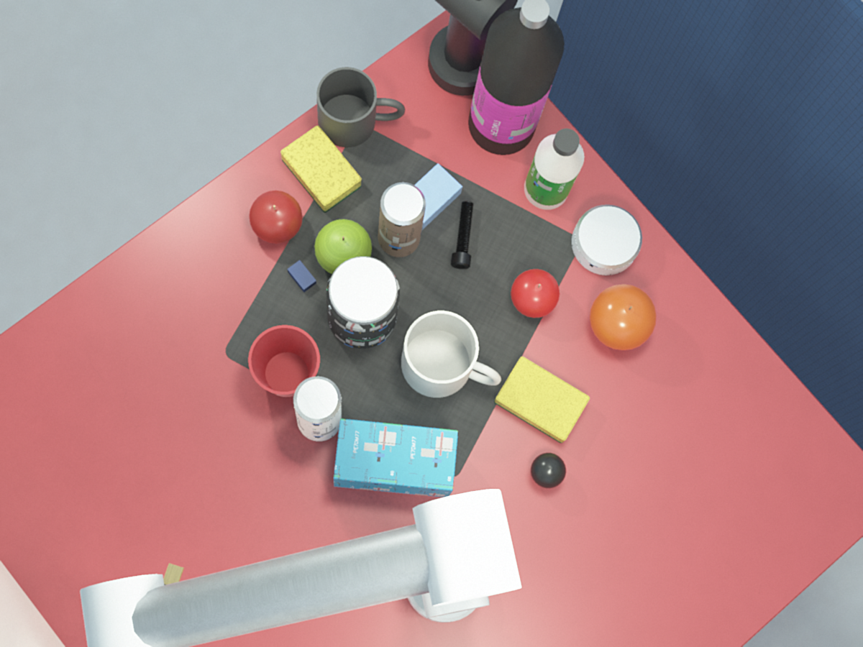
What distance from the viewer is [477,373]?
160.9cm

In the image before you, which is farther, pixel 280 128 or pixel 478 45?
pixel 280 128

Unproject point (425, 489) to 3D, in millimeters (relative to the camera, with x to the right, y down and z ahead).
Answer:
(-7, 194, 1541)

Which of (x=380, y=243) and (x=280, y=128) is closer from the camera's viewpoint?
(x=380, y=243)

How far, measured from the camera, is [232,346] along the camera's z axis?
63.86 inches

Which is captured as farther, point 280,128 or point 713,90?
point 280,128

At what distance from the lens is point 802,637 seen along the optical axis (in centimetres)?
228.1

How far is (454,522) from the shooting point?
1012 mm

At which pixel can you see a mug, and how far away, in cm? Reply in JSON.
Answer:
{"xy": [349, 104], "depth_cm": 170.7}

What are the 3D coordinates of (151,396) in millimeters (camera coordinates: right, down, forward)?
(-339, 88, 1601)

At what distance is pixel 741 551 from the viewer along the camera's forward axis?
1601 mm

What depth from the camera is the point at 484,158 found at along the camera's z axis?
67.12 inches

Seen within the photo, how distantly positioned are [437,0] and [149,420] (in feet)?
1.991

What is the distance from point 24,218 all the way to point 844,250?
1.409 metres

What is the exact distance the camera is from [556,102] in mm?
2402

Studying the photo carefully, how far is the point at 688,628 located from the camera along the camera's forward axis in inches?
61.96

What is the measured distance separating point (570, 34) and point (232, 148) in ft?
2.181

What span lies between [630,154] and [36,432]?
3.807ft
